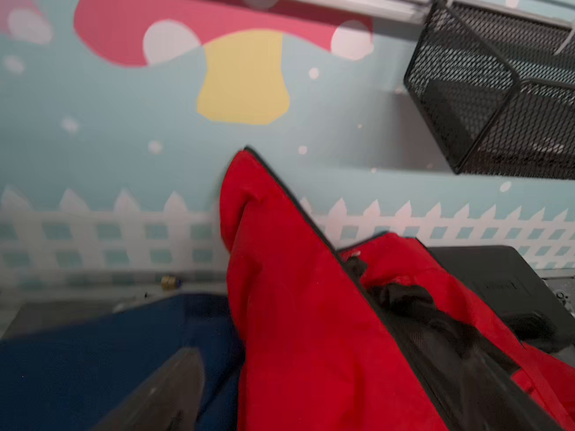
more distant of pixel (413, 9) / pixel (98, 263): pixel (98, 263)
depth at pixel (102, 43) (centimeters): 30.9
pixel (341, 25) observed depth (centimeters): 31.0
camera-to-pixel (260, 120) distance (centimeters): 37.3
